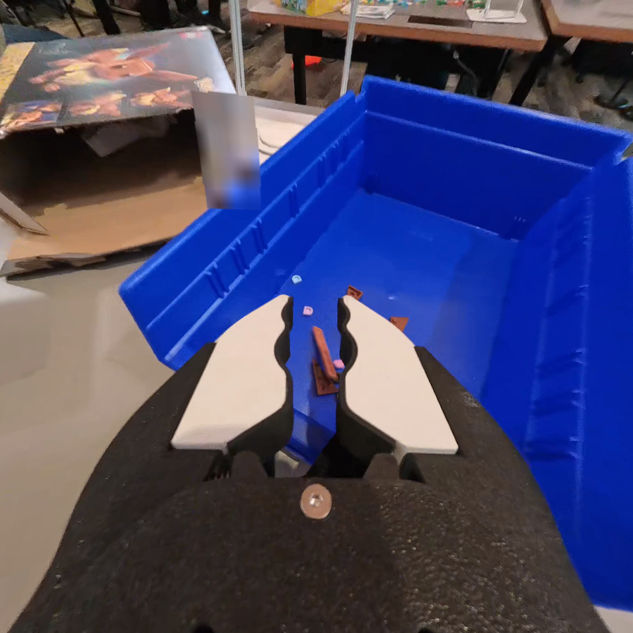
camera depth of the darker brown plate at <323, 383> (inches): 8
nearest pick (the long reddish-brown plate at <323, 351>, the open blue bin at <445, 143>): long reddish-brown plate
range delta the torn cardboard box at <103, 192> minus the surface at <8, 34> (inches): -46
